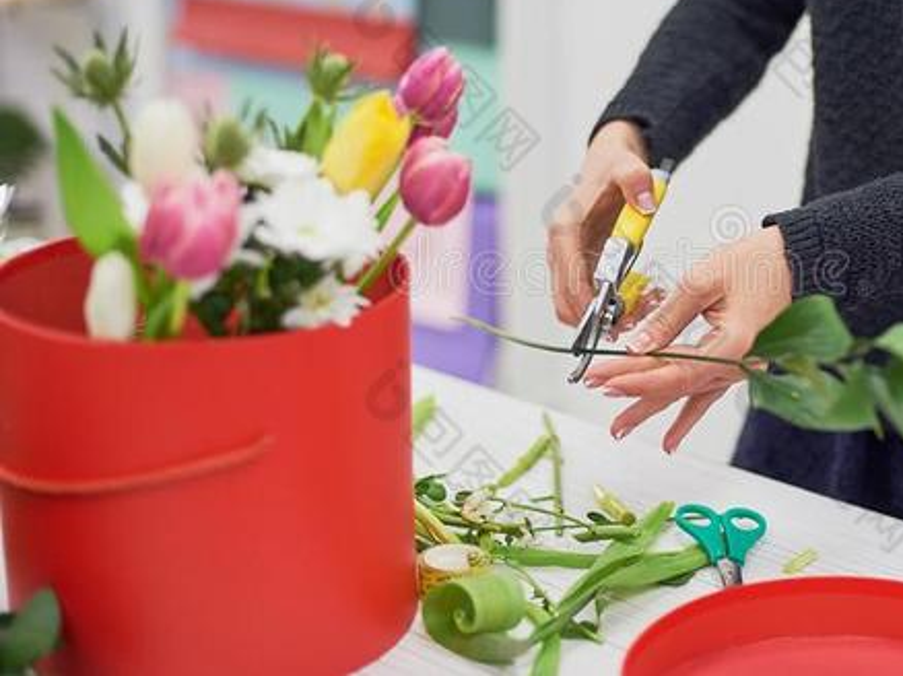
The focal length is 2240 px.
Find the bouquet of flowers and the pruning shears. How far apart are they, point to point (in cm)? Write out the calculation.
Bouquet of flowers: at (252, 198), depth ≈ 144.3 cm
Pruning shears: at (617, 275), depth ≈ 170.5 cm
Difference across the image ≈ 23.9 cm
Depth difference = 170.5 - 144.3 = 26.2 cm
Straight-line distance = √(difference across the image² + depth difference²) = √(23.9² + 26.2²) = 35.5 cm
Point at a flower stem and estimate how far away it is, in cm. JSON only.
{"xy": [600, 351], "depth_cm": 165.4}
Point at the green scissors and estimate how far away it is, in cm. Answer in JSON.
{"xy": [722, 536], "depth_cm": 168.2}
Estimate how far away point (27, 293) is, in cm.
153.6
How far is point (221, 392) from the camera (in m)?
1.405
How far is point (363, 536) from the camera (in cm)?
150.6
